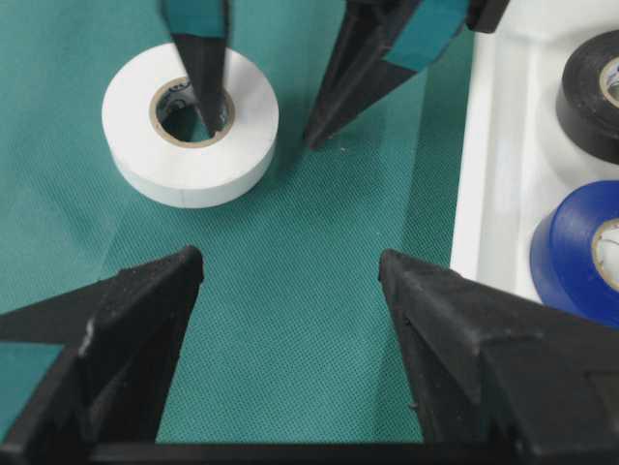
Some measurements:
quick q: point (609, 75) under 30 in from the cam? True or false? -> True.
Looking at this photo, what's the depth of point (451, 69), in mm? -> Point (451, 69) has a depth from the camera of 324 mm.
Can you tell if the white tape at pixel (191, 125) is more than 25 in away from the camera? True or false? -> False.
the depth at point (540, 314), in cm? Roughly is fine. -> Point (540, 314) has a depth from the camera of 10 cm.
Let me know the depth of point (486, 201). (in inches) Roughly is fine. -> The camera is separated from point (486, 201) by 12 in.
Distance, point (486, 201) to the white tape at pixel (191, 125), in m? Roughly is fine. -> Straight-line distance, point (486, 201) to the white tape at pixel (191, 125): 0.14 m.
